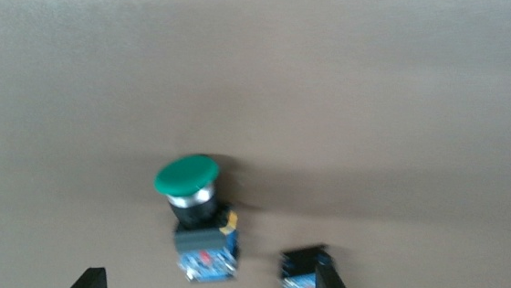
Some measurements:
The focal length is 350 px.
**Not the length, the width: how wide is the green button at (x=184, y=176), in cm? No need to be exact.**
4 cm

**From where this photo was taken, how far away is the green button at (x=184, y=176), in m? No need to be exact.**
0.21 m

